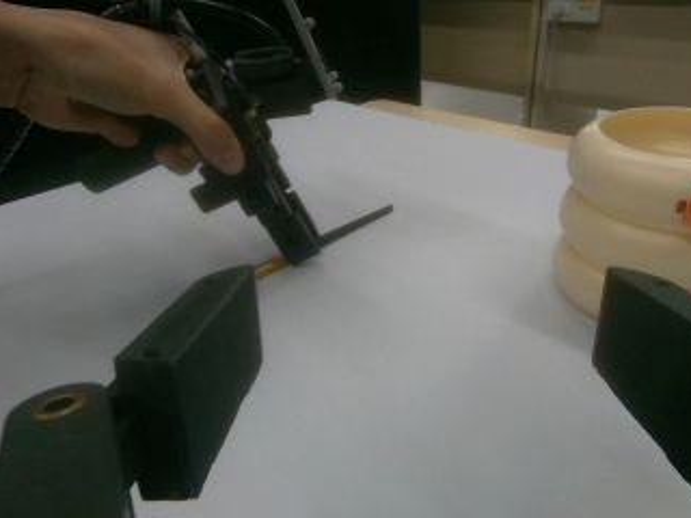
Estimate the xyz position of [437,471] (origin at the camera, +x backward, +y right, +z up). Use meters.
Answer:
(-0.197, 0.040, -0.091)

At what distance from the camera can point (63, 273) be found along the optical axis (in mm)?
366

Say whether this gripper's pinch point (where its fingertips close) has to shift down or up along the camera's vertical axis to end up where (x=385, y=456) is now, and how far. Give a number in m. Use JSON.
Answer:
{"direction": "down", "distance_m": 0.079}

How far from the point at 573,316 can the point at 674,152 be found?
4.50 inches

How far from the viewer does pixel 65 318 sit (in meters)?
0.318

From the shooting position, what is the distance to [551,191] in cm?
39.5

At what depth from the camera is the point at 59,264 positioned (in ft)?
1.241

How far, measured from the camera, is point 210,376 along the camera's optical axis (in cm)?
7.6

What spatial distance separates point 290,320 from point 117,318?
4.54 inches

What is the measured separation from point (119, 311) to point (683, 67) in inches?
60.72

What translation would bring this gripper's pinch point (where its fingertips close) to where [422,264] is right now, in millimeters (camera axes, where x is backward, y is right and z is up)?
(-215, 36, 5)

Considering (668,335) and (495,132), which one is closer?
(668,335)

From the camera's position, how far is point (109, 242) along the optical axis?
1.308 feet

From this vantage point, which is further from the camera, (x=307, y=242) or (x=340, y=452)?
(x=307, y=242)

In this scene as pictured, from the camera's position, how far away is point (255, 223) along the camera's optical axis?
0.398 m

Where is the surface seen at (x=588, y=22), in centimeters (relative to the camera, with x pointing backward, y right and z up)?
(-136.8, 74.1, 72.2)

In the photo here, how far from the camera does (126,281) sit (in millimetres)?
348

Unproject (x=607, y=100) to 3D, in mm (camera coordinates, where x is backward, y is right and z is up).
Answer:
(-1429, 838, 507)

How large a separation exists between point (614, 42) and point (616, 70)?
82 millimetres

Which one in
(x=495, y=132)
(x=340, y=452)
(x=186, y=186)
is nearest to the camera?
(x=340, y=452)

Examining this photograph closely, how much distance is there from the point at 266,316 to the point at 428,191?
19.8 cm

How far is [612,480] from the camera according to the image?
0.183 metres

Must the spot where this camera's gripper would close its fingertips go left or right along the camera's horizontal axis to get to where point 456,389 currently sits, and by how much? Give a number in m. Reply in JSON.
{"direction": "right", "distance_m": 0.038}

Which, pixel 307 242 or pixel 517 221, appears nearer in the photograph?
pixel 307 242

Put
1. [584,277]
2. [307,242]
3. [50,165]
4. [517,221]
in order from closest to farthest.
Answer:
[584,277] < [307,242] < [517,221] < [50,165]

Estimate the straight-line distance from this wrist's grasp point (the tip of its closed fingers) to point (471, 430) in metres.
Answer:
0.129

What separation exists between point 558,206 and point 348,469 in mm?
277
